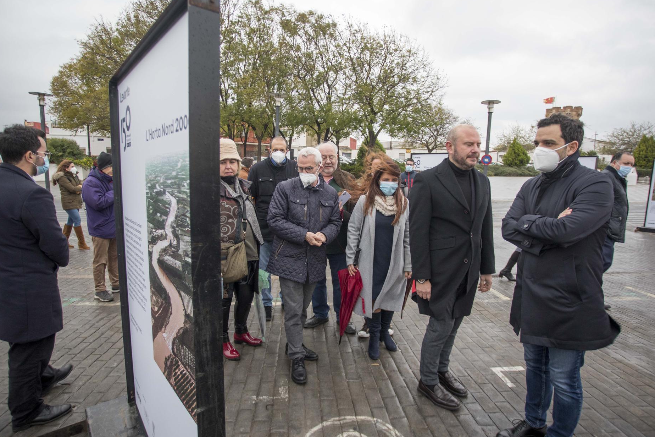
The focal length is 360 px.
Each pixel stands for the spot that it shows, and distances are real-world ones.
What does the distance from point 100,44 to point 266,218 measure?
69.1 ft

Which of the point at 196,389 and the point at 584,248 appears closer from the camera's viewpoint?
the point at 196,389

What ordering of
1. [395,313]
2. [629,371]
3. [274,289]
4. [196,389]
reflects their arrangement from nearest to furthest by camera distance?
1. [196,389]
2. [629,371]
3. [395,313]
4. [274,289]

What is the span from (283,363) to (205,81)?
9.82 feet

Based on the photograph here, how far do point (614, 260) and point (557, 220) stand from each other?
7890 mm

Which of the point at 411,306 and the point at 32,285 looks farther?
the point at 411,306

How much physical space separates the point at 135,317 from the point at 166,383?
2.15 ft

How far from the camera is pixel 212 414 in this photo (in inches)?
50.5

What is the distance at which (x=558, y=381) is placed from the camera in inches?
89.9

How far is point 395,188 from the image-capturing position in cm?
347

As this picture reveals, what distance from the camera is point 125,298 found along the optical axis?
7.43 feet

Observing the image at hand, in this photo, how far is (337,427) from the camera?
2.60 m

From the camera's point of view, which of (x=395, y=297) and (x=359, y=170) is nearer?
(x=395, y=297)

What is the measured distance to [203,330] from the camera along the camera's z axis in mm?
1251

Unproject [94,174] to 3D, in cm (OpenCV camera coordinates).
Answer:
(-317, -61, 484)

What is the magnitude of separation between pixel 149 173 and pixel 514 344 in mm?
4014

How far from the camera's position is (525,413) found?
2.61m

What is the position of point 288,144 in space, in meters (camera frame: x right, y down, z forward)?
(-2.98, -5.67, 27.42)

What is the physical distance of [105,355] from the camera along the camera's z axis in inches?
140

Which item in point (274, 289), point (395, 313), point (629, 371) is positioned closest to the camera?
point (629, 371)

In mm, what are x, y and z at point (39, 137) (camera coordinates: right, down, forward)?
(-2095, -590, 2569)

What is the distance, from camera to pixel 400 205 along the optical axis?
3452mm

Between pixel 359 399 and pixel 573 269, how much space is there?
185cm
